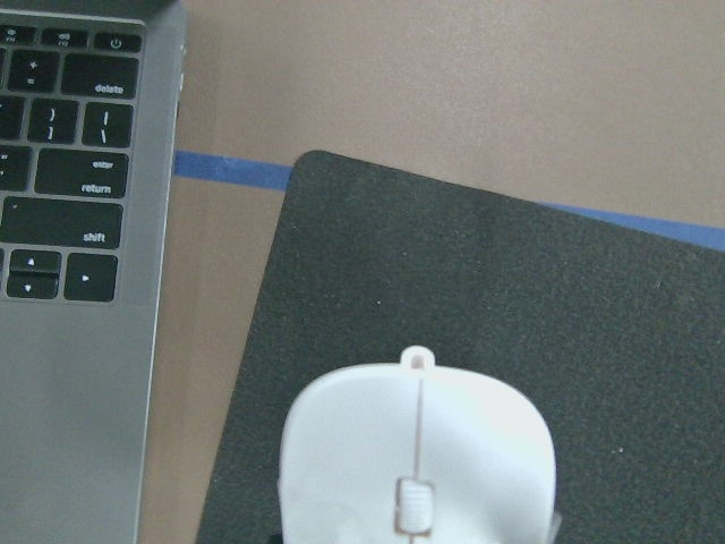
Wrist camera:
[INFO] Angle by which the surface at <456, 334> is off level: 1 deg
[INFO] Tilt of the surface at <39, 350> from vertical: 89 deg
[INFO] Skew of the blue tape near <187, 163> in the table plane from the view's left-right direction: 7 deg
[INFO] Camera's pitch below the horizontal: 82 deg
